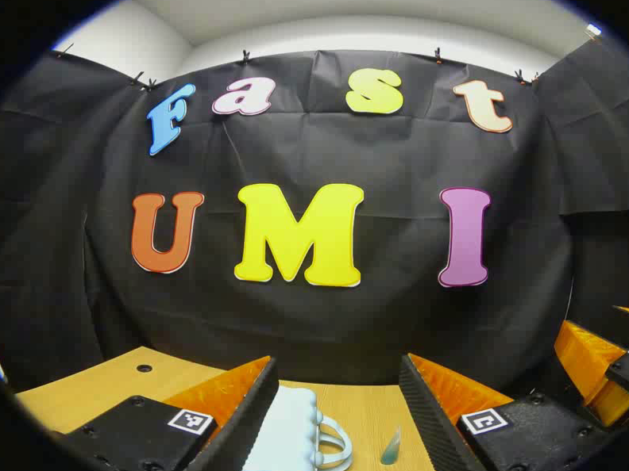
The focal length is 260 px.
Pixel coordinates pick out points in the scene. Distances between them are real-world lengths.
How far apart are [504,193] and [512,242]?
0.167 metres

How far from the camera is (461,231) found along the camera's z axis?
1.888 ft

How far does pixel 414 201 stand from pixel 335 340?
47.1 centimetres

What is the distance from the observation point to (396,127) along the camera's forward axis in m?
0.612

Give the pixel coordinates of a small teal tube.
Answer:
[391,446]

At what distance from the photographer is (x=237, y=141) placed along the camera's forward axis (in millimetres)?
659

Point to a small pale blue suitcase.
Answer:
[284, 442]

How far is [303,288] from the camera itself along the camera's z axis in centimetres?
63.6

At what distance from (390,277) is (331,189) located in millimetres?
296

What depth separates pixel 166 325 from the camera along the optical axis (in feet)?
2.222

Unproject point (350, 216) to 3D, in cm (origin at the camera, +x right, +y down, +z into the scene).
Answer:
(8.9, -5.3, 61.9)

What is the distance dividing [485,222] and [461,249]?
0.393 feet

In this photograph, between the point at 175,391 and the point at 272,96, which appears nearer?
the point at 175,391

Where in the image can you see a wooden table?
[102, 387]

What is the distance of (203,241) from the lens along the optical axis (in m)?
0.673

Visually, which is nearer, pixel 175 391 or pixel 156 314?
pixel 175 391

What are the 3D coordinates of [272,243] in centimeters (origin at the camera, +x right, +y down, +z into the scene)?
(-10.7, 2.3, 63.5)

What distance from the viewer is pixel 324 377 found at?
0.616m

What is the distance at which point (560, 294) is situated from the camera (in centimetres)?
49.3
